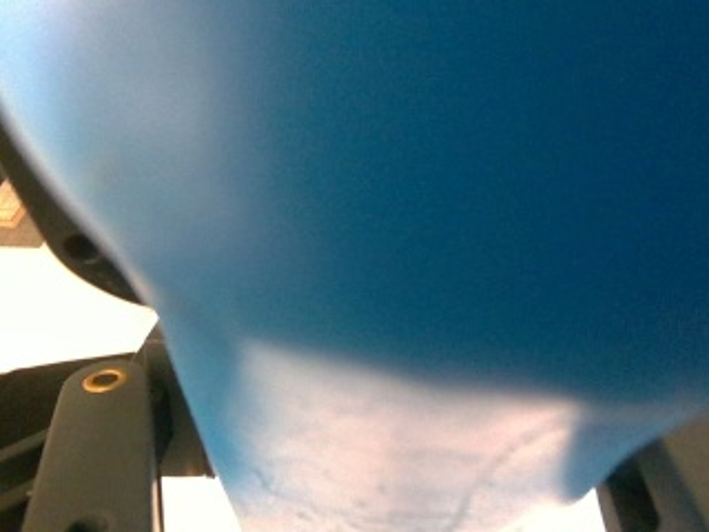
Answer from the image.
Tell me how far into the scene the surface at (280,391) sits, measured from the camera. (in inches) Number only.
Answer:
2.6
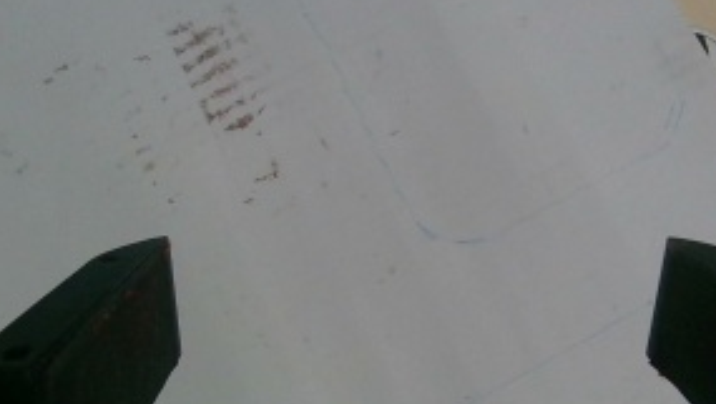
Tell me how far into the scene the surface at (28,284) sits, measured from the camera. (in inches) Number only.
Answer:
11.1
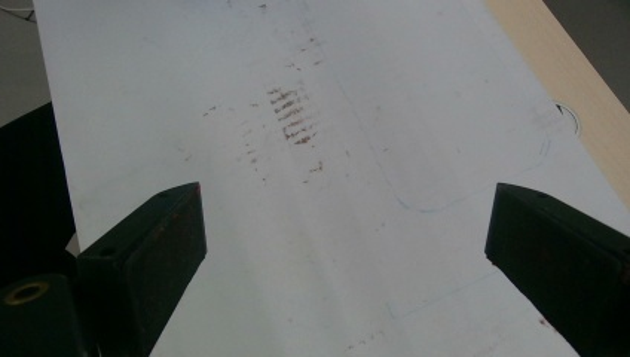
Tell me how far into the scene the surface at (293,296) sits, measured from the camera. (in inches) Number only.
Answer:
11.5
